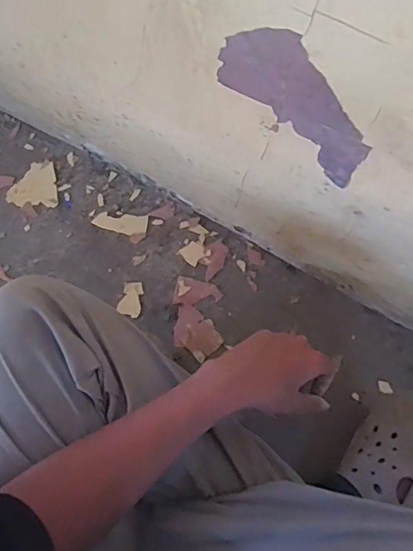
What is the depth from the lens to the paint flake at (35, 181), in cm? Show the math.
Opposite edges: (5, 196), (58, 196)
True size across the line of sight ≈ 8.6 cm
Size in the image = 58 - 5 = 53 px
Focal length ≈ 470 px
Distance = focal length * true size / size in the image = 470 * 8.6 / 53 = 76.3 cm
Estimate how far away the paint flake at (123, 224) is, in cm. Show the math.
Opposite edges: (91, 222), (147, 226)
True size across the line of sight ≈ 8.9 cm
Size in the image = sqrt((147 - 91)^2 + (226 - 222)^2) = 56 px
Distance = focal length * true size / size in the image = 470 * 8.9 / 56 = 74.7 cm
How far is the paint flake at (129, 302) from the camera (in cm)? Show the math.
Opposite edges: (133, 281), (133, 318)
True size across the line of sight ≈ 5.6 cm
Size in the image = 318 - 281 = 37 px
Distance = focal length * true size / size in the image = 470 * 5.6 / 37 = 71.1 cm
